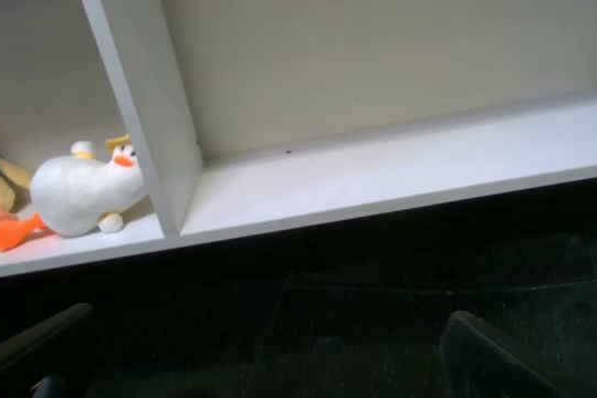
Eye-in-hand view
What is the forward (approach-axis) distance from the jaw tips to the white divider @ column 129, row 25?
24.0 centimeters
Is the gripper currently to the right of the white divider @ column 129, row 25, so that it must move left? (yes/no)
Yes
